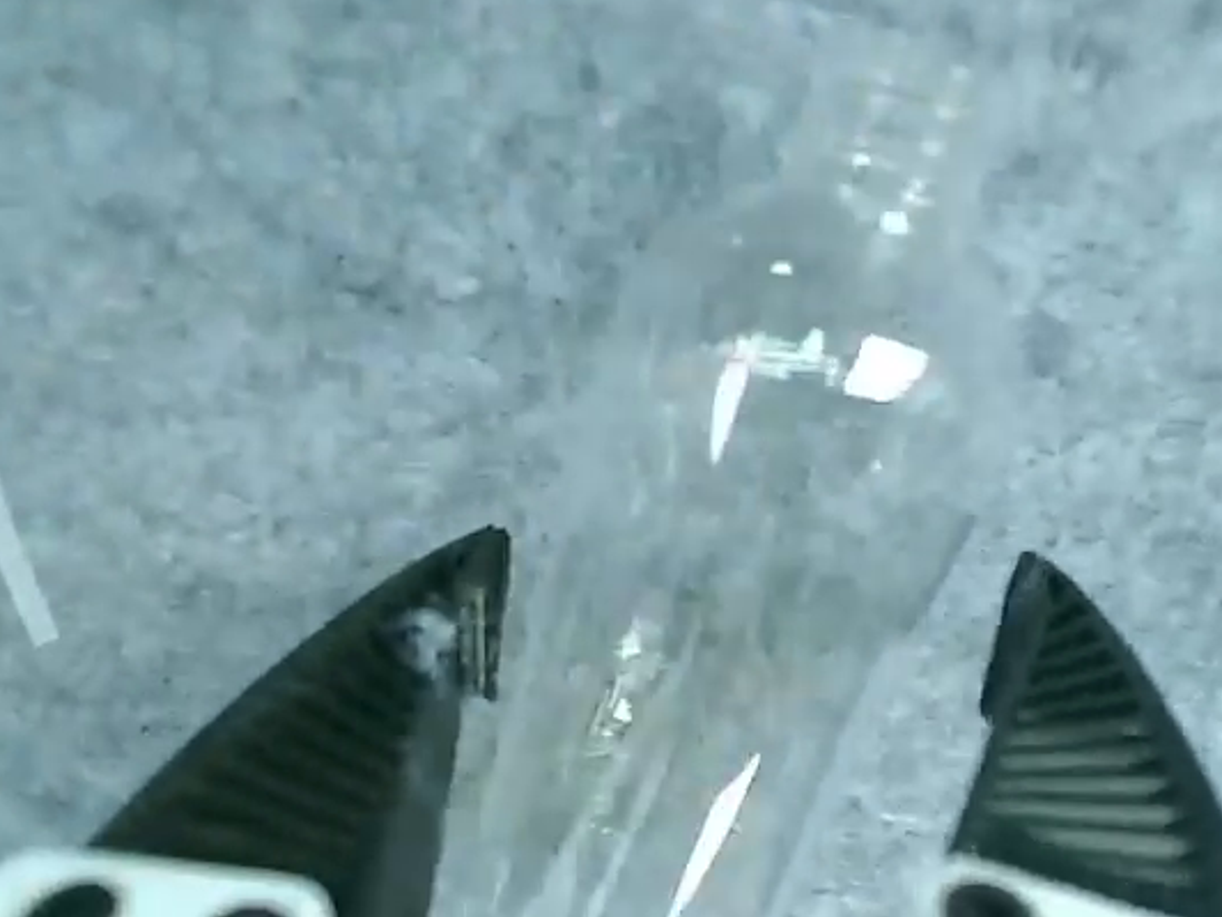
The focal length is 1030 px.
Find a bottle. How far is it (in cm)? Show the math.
Location: (784, 435)
Edge pixels: (571, 421), (941, 579)
Size in pixels = √((941 - 571)² + (579 - 421)²) = 402 px
Physical size ≈ 5.5 cm
Depth = focal length · physical size / size in pixels = 1030 · 5.5 / 402 = 14.1 cm
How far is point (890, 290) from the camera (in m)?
0.123
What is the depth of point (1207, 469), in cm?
13.1
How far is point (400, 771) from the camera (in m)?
0.091
